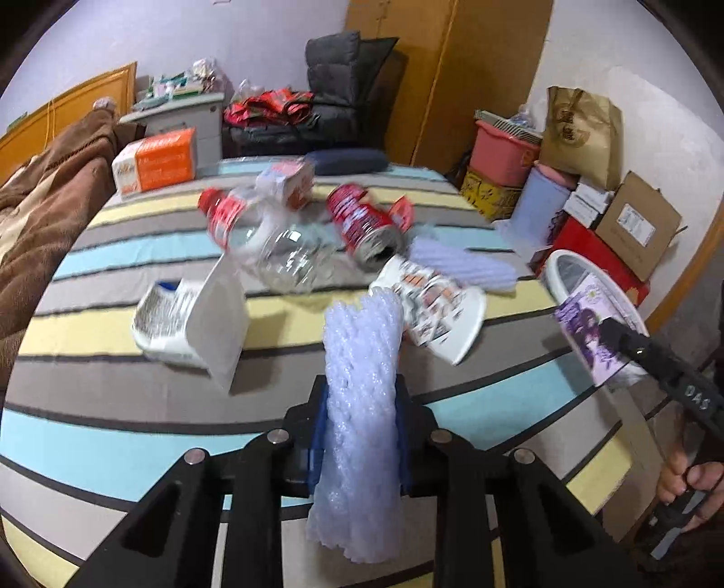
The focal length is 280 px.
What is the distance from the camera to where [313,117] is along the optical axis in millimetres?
731

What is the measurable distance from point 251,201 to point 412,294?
0.135 m

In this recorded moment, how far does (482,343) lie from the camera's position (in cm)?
20.9

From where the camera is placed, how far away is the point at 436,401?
0.169 metres

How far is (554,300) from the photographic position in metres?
0.279

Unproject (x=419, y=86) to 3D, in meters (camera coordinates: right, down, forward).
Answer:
(0.205, -0.745, 0.680)

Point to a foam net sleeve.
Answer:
(360, 385)

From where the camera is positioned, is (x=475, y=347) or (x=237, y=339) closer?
(x=237, y=339)

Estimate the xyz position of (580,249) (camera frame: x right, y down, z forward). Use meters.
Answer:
(0.748, -0.209, 0.696)

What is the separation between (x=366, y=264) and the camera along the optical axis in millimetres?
231

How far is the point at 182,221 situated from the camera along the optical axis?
25.1cm

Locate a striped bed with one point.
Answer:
(114, 406)

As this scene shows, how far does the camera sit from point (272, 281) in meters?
0.182

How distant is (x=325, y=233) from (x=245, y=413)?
0.190 m

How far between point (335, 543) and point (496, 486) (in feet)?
0.209

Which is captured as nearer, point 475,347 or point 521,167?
point 475,347

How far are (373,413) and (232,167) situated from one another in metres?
0.427

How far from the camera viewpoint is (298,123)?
27.85 inches

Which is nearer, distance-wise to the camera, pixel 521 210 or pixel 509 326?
pixel 509 326
